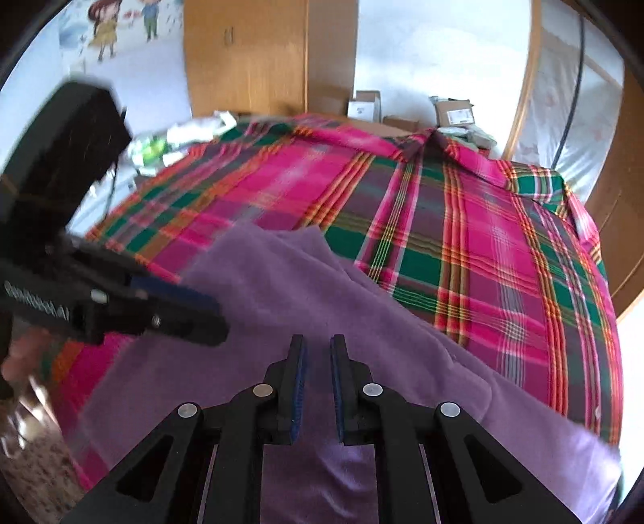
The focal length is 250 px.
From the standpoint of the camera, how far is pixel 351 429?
0.064 metres

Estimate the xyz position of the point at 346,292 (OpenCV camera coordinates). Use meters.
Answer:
(0.015, 0.009, 0.147)

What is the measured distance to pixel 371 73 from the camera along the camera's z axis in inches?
41.95

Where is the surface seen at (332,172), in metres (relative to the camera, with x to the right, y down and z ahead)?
(0.015, -0.139, 0.311)

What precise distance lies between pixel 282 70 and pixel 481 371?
1.172 metres

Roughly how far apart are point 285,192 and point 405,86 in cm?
133.9

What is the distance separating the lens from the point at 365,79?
111.0 cm

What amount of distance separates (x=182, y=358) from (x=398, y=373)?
129 millimetres

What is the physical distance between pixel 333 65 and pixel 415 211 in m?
1.148

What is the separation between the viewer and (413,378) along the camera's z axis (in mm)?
113

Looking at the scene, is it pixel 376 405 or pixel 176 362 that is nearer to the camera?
pixel 376 405

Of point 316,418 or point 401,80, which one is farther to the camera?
point 401,80

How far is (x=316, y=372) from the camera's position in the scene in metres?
0.121

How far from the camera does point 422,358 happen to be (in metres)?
0.117

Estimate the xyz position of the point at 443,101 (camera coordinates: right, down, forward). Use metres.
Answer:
(0.642, -0.922, 0.945)

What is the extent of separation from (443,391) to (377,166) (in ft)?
1.028

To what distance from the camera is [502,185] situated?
32.1cm

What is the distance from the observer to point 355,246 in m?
0.221

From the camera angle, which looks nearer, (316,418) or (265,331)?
(316,418)

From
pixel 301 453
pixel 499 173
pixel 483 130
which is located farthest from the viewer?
pixel 483 130

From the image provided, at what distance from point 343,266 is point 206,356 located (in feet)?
0.393

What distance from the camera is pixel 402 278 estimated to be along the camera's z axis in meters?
0.197

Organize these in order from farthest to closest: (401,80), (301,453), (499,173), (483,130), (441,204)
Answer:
1. (401,80)
2. (483,130)
3. (499,173)
4. (441,204)
5. (301,453)
